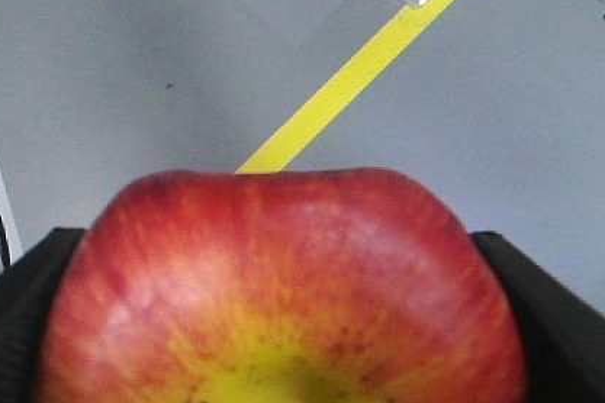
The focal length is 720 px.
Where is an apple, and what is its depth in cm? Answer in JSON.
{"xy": [283, 322], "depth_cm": 9.3}
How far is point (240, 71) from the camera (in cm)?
117.4
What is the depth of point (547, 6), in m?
1.216
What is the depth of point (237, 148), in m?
1.222
